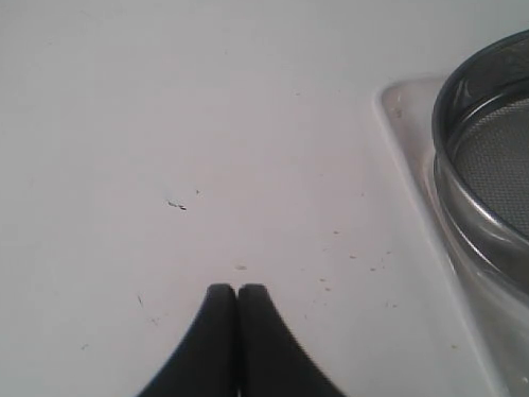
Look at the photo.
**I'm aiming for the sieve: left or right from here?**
right

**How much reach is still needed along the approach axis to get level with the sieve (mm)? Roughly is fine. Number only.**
230

